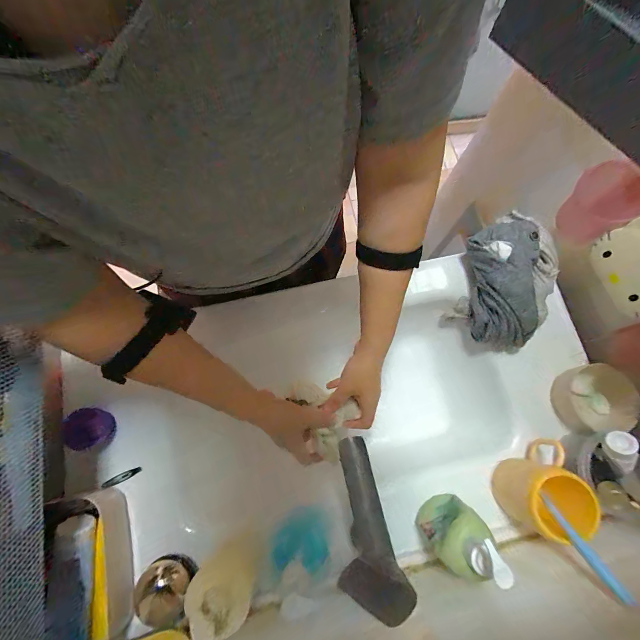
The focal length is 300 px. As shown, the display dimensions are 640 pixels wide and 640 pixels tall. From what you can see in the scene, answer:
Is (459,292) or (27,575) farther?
(459,292)

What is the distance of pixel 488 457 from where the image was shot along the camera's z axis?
1.708 ft

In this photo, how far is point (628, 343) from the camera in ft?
1.489

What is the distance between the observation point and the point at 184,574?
427mm

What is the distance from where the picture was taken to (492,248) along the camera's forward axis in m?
0.503

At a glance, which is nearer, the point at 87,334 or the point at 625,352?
the point at 87,334

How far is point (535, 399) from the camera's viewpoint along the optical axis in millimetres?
531

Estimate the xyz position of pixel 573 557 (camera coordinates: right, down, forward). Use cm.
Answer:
(34.0, 31.9, 40.6)

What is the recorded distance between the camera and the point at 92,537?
16.41 inches

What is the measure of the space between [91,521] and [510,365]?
713 millimetres

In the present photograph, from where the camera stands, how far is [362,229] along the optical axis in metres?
0.348

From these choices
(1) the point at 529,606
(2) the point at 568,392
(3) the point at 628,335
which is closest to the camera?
(1) the point at 529,606

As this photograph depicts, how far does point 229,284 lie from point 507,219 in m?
0.521

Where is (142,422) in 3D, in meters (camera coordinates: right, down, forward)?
(-0.305, 0.176, 0.518)

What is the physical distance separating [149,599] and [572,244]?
0.843 metres

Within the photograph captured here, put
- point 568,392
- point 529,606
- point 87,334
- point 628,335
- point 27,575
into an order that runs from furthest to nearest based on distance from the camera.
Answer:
point 568,392 > point 628,335 > point 529,606 > point 27,575 > point 87,334

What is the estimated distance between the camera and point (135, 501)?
18.94 inches

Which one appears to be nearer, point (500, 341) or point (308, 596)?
point (308, 596)

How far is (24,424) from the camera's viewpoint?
323 millimetres

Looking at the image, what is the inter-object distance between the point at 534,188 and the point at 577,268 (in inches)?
7.18

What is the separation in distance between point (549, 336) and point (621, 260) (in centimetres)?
15.7

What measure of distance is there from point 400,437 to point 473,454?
132 mm

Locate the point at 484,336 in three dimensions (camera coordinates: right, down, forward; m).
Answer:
(0.280, 0.028, 0.514)
